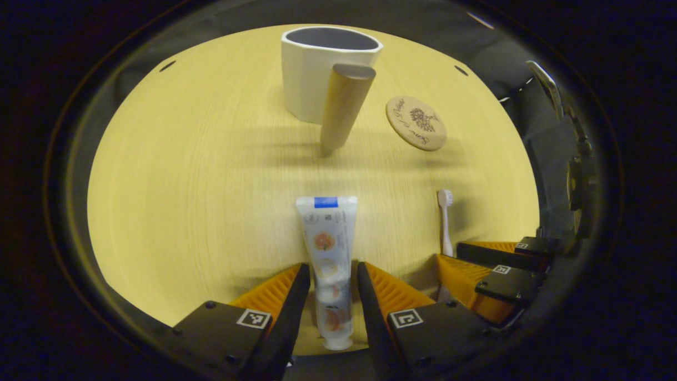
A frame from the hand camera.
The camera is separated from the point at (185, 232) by 11.4 cm.
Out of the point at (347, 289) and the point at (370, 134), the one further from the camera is the point at (370, 134).
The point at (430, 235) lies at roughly 15.8 cm from the camera.
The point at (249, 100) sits 15.5 cm from the camera.
